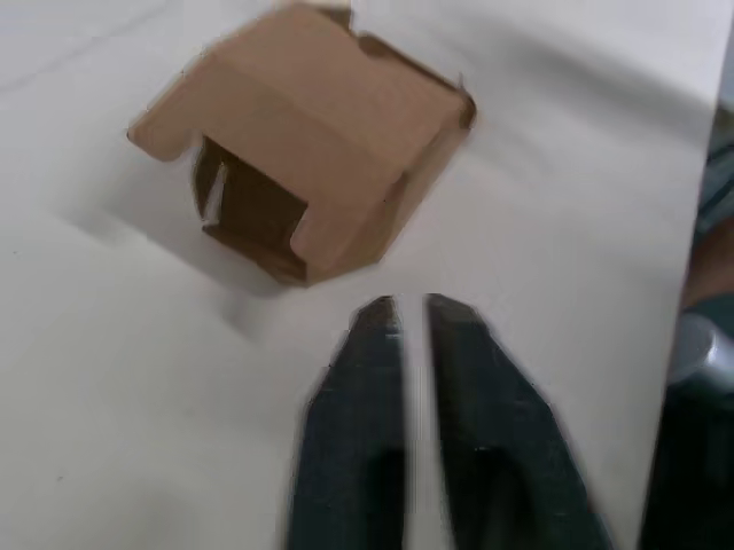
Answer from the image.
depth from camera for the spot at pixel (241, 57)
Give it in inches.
7.7 in
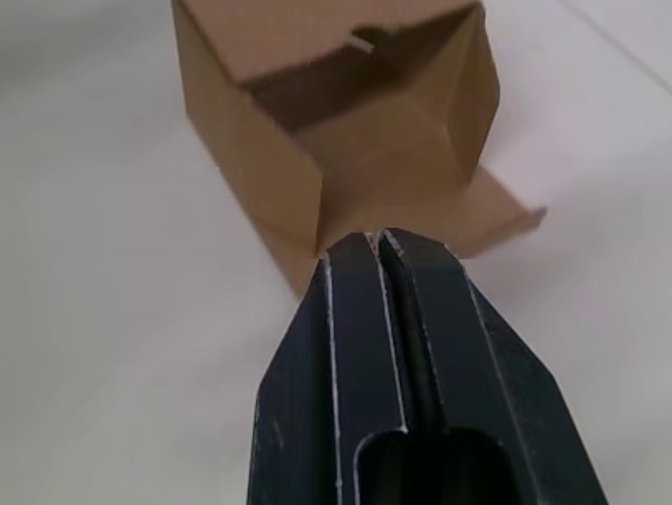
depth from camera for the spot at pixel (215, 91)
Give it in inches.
9.2 in
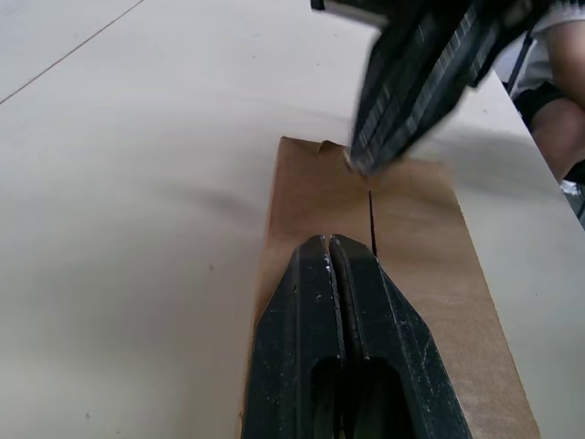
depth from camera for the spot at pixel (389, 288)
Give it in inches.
2.7 in
